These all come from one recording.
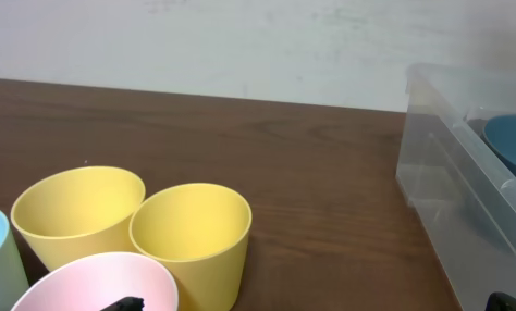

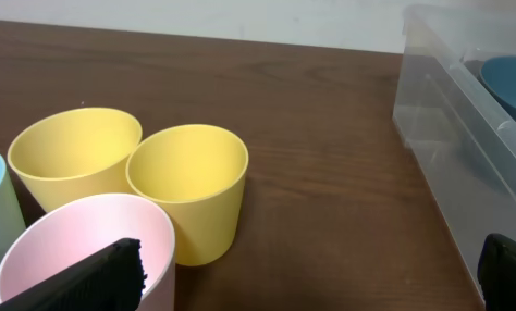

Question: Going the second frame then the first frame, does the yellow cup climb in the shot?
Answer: No.

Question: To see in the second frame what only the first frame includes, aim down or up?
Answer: Up.

